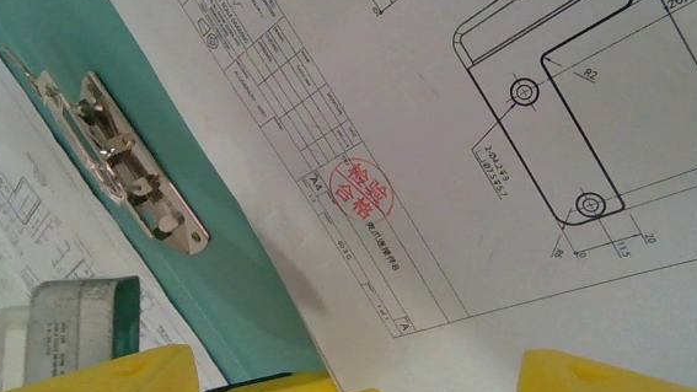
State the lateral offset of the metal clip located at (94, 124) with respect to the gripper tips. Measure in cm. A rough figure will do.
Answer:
left: 13 centimeters
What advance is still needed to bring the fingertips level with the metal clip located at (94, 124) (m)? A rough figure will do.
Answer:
0.15 meters
